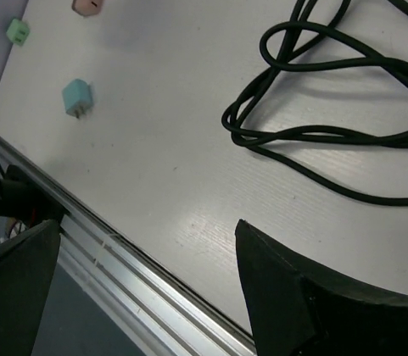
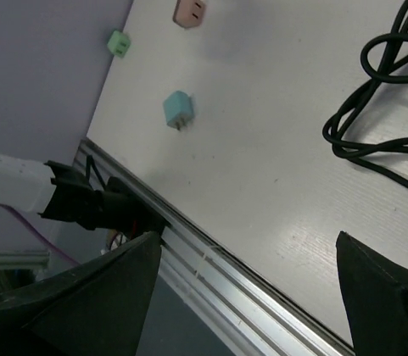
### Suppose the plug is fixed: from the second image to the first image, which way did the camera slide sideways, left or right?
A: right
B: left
A

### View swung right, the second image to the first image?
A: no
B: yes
B

